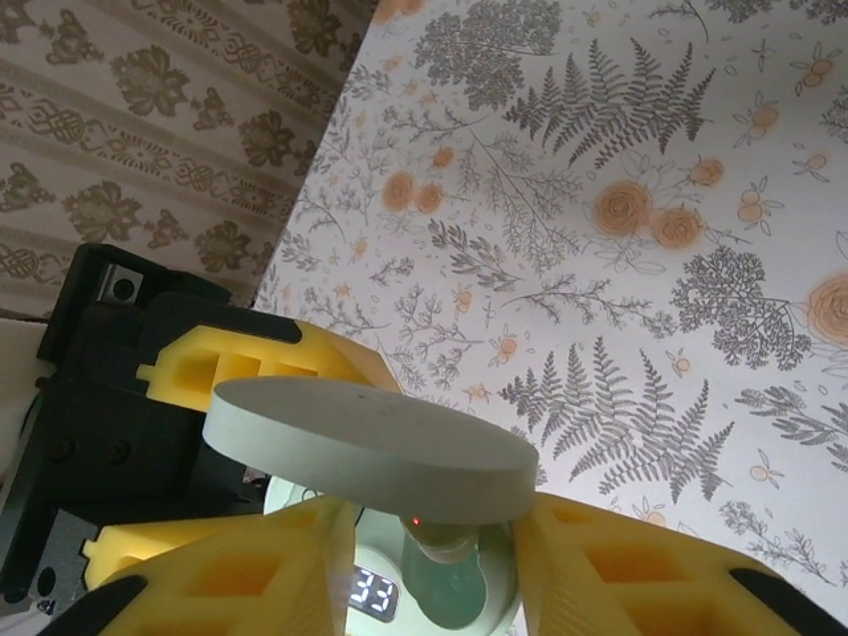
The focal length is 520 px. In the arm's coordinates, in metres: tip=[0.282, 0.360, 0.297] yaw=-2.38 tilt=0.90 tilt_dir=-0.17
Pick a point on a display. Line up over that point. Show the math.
Display: pixel (375, 592)
Spot straight below the gripper: (434, 514)
Offset right in the picture ≈ -0.016 m
Offset up in the picture ≈ -0.017 m
Picture right, in the arm's axes = (cos(yaw), sin(yaw)) = (cos(-2.38), sin(-2.38)) = (-0.724, -0.690)
Picture up, in the arm's axes = (-sin(yaw), cos(yaw)) = (0.690, -0.724)
Move = offset right × picture right + offset up × picture up = -0.016 × (-0.724, -0.690) + (-0.017) × (0.690, -0.724) = (0.000, 0.023) m
Goal = tip + move = (0.282, 0.360) + (0.000, 0.023) = (0.282, 0.383) m
Length of the move = √(0.000² + 0.023²) = 0.023 m
Already lined up (within 0.02 m)? 0.023 ≥ 0.02, so no
